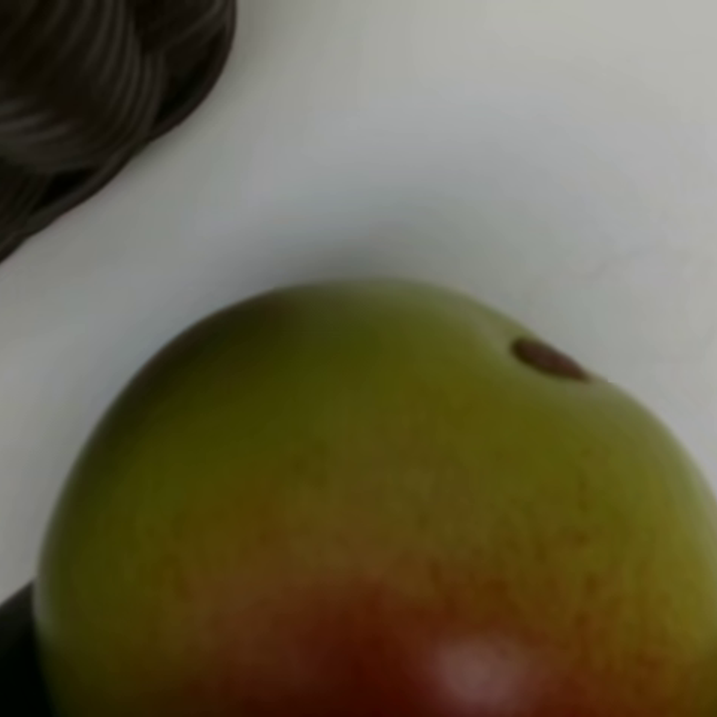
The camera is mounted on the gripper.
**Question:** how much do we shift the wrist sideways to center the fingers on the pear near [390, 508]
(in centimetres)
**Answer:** 0.3 centimeters left.

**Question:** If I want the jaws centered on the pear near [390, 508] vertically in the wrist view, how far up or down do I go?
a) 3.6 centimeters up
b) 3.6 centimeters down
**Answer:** a

